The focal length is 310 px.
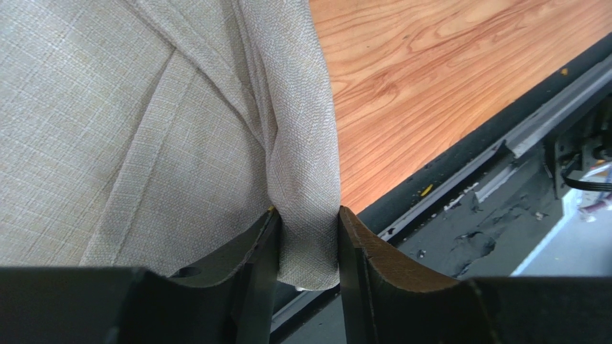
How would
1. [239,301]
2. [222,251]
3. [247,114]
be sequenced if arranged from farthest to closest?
[247,114]
[222,251]
[239,301]

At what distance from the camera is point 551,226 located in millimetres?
312

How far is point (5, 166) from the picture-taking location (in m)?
0.101

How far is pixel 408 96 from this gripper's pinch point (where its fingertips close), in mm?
96

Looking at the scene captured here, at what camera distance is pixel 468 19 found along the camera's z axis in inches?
7.83

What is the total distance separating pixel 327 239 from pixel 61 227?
10.3 cm

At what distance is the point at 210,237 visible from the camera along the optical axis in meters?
0.141

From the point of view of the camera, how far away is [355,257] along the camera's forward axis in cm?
8.8

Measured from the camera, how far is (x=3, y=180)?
101 millimetres

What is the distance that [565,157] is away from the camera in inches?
11.25

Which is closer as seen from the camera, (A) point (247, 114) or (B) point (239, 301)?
(B) point (239, 301)

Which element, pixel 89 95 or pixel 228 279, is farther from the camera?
pixel 89 95

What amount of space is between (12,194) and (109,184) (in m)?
0.027

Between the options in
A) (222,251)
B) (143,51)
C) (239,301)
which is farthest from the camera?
(143,51)

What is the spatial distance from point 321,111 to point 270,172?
0.116 ft

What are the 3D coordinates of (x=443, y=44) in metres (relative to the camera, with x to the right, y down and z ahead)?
(0.083, -0.081, 0.192)

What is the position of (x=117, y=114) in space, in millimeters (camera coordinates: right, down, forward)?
(-71, -22, 114)

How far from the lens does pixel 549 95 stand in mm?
284

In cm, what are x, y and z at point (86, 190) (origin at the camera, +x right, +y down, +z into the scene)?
(-8.3, 0.6, 11.3)

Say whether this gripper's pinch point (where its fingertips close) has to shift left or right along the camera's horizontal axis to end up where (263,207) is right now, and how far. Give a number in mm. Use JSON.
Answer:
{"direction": "left", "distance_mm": 22}

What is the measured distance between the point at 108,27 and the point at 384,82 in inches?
5.14

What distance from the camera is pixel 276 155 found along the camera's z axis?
0.451 ft

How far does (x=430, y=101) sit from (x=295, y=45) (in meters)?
0.109

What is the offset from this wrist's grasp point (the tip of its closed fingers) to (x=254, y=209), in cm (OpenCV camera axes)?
(-2.6, -0.2, 0.0)

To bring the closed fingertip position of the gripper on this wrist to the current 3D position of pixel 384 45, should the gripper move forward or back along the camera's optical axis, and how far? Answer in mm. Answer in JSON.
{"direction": "forward", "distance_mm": 20}

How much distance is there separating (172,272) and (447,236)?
7.40 inches
